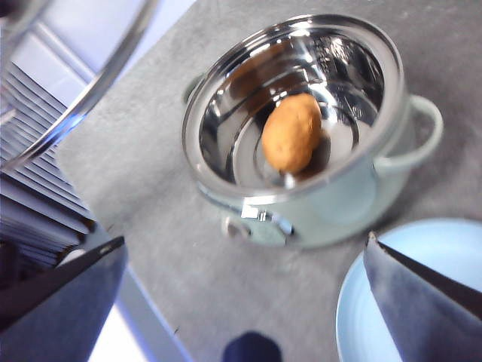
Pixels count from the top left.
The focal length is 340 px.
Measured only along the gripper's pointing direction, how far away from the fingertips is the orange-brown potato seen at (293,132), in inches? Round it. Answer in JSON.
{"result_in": 10}

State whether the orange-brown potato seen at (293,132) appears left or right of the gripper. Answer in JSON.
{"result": "right"}

